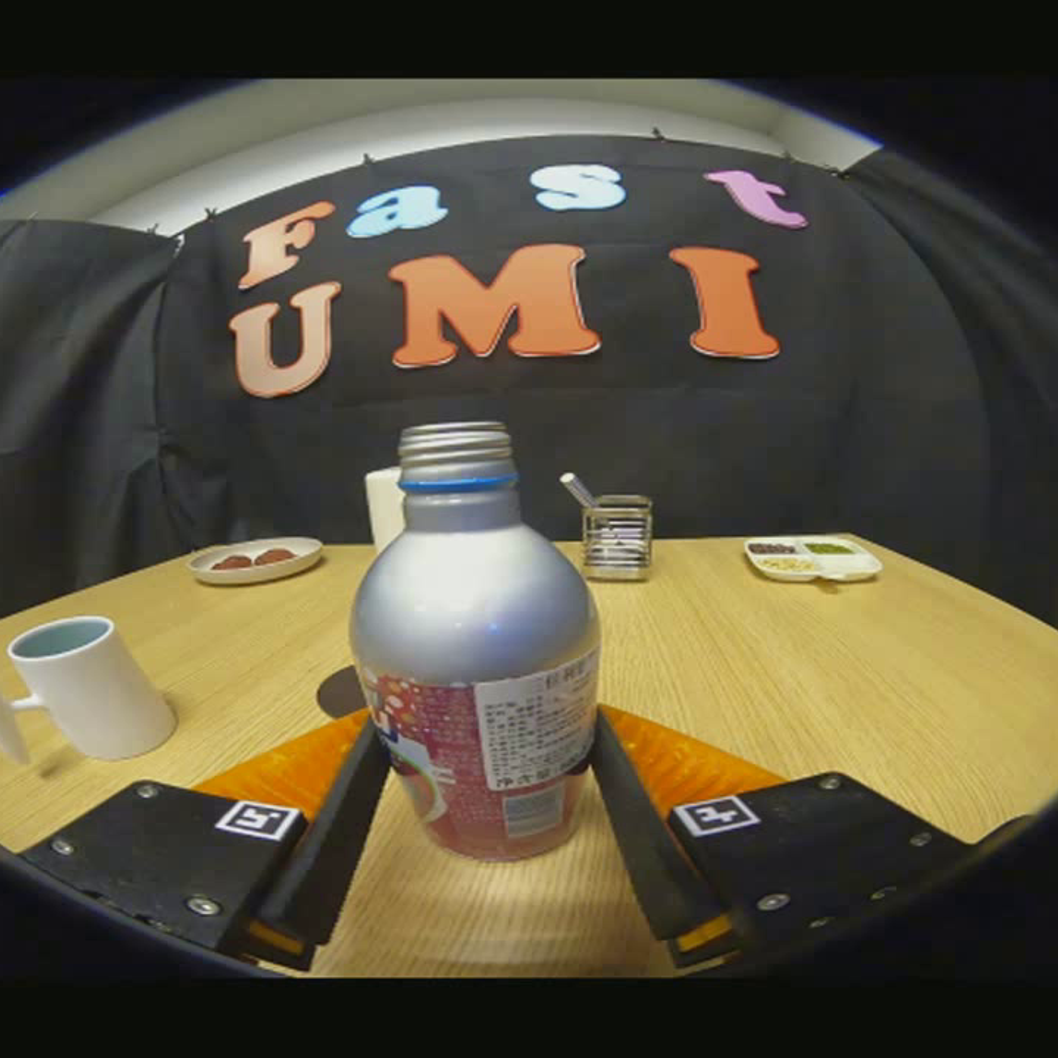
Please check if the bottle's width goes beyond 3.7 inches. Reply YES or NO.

NO

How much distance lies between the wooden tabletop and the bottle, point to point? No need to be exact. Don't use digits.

nine inches

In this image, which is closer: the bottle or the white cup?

the bottle

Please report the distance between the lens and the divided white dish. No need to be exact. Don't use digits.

sixteen inches

